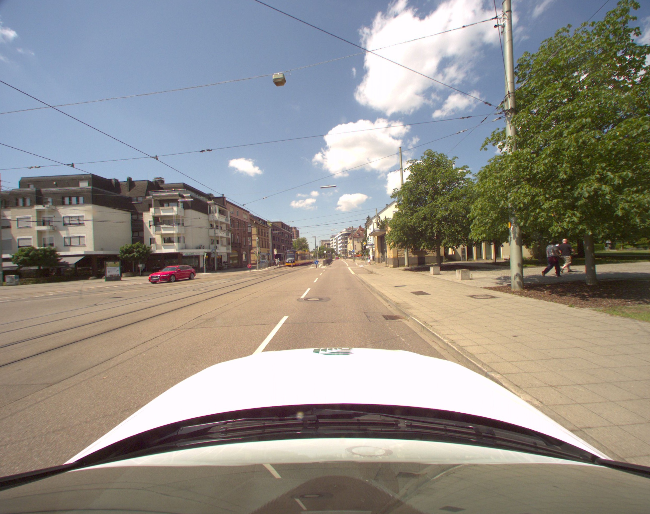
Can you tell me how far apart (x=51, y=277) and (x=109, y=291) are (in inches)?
939

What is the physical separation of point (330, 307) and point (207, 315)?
362 cm

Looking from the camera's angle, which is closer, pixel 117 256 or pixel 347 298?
pixel 347 298

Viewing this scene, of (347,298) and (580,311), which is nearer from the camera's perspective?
(580,311)

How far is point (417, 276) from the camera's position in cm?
1534

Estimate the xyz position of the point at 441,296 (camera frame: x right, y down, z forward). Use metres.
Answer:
(3.68, 1.33, 8.02)

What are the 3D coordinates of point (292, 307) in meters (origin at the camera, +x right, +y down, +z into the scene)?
(-1.17, 1.62, 7.75)

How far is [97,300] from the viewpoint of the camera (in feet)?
39.0

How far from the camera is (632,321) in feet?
14.4

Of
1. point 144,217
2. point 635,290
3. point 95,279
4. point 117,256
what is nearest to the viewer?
point 635,290

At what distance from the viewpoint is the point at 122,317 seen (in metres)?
7.47

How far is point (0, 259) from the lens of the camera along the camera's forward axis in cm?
3256

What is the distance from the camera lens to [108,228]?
35.4m

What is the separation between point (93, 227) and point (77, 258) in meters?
4.60

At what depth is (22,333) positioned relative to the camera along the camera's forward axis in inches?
241

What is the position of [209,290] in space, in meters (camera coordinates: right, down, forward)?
(-6.94, 1.98, 14.02)

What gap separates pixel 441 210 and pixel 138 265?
1536 inches

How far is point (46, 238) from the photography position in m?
33.2

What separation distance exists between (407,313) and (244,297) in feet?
22.8

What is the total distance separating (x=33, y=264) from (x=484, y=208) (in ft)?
145

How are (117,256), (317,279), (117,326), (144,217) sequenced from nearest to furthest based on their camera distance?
(117,326) → (317,279) → (117,256) → (144,217)

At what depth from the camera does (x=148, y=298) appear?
12.0 meters

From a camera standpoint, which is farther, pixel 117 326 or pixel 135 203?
pixel 135 203
